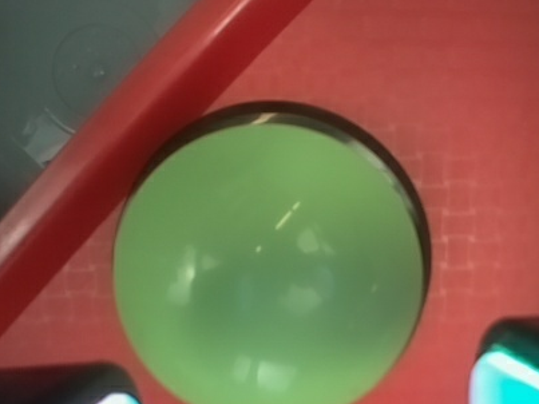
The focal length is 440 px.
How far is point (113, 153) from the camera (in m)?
0.114
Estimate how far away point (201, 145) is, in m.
0.096
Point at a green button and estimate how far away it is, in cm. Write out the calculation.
Position in the image: (269, 277)
Opposite edges: (114, 268), (427, 268)
Size in pixels = 427 − 114 = 313 px
Physical size ≈ 7.0 cm
Depth = focal length × physical size ÷ size in pixels = 440 × 7.0 ÷ 313 = 9.8 cm
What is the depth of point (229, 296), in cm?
9.8
